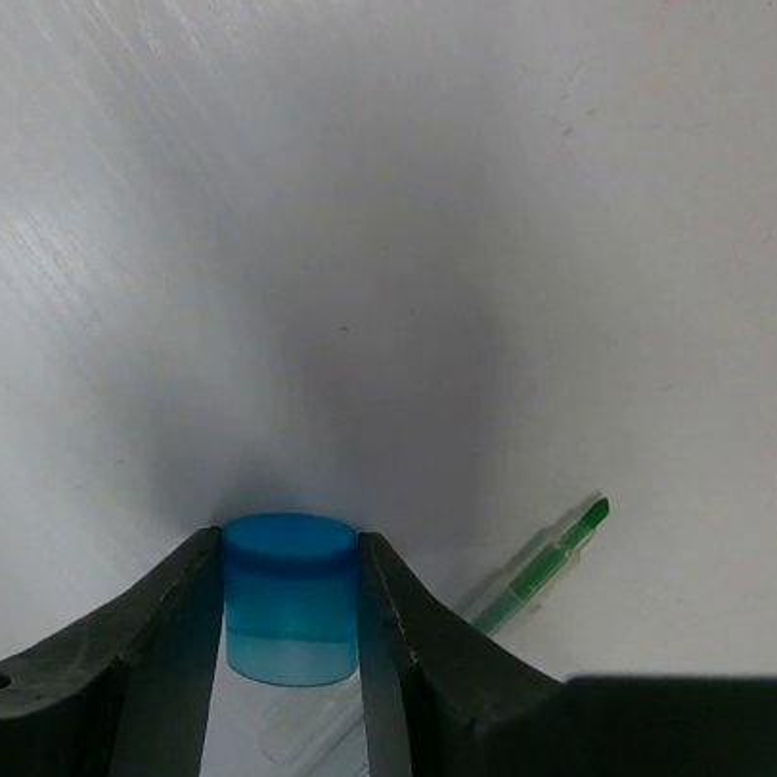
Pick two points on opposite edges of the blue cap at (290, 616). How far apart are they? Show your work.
Physical size ≈ 3.3 cm
Endpoints: (290, 515), (290, 686)
Size in pixels = 686 − 515 = 171 px
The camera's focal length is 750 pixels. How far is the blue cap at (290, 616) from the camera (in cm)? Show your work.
Distance from the camera = focal length × physical size ÷ size in pixels = 750 × 3.3 ÷ 171 = 14.5 cm
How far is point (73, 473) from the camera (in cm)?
14.3
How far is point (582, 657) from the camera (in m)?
0.16
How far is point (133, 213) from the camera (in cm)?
12.1
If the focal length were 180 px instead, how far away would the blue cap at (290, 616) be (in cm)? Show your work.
Distance from the camera = focal length × physical size ÷ size in pixels = 180 × 3.3 ÷ 171 = 3.5 cm
